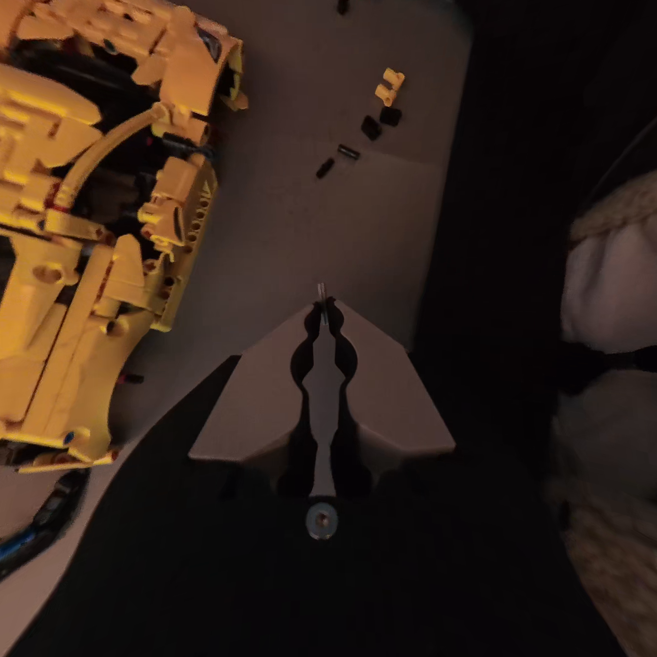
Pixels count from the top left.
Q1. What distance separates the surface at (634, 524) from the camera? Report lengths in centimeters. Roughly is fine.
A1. 13 centimeters.

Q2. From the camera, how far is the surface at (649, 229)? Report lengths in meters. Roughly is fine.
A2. 0.17 meters.

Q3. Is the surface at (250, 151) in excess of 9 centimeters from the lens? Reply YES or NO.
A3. YES.

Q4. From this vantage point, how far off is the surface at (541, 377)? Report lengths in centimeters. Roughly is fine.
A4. 18 centimeters.

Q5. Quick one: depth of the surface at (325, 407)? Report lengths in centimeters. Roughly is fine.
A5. 18 centimeters.

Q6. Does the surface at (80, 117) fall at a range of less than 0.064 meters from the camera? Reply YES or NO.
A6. NO.

